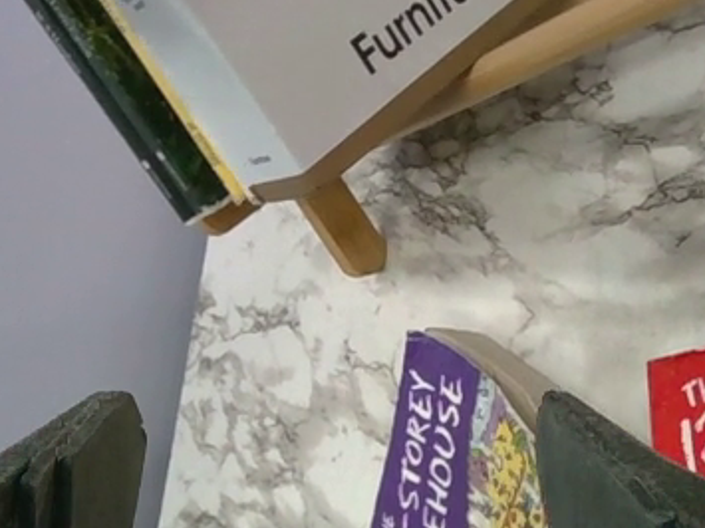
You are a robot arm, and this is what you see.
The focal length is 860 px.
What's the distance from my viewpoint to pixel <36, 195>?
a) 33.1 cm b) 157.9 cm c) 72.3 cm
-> c
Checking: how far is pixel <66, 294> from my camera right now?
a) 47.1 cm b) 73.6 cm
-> b
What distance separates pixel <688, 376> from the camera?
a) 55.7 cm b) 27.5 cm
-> b
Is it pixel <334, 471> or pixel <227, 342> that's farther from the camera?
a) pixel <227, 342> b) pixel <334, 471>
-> a
